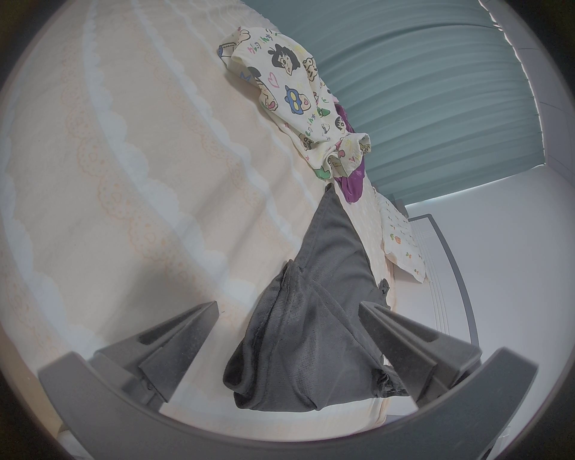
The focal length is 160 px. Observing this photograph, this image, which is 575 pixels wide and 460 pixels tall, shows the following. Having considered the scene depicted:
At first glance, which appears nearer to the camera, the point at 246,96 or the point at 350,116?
the point at 246,96

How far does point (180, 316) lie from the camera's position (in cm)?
6.1

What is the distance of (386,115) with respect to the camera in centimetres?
103.6

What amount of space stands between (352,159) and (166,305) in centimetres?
29.0

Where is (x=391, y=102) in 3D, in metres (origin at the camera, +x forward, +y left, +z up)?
(0.946, -0.908, 1.104)

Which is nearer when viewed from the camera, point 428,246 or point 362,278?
point 362,278

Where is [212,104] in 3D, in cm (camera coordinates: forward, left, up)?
(11.0, 6.9, 11.5)

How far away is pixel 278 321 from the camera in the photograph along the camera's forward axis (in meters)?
0.101

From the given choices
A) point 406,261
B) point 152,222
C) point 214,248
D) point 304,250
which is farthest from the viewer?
point 406,261

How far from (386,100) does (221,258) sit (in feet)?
5.544

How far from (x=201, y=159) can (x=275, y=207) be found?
0.255 ft

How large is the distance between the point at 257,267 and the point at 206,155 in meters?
0.092

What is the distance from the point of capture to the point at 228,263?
9.6cm

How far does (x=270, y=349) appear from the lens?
87 millimetres

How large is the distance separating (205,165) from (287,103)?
16.1cm

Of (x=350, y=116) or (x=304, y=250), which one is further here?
(x=350, y=116)

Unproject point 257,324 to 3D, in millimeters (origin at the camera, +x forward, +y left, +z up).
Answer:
(91, 20, -62)

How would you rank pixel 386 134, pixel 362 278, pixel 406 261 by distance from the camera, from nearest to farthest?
pixel 362 278
pixel 406 261
pixel 386 134

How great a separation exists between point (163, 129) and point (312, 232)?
176 millimetres

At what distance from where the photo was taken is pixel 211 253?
0.289 feet

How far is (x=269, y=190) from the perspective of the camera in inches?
5.78

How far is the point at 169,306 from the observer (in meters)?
0.061

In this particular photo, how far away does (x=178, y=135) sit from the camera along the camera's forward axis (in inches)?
3.29
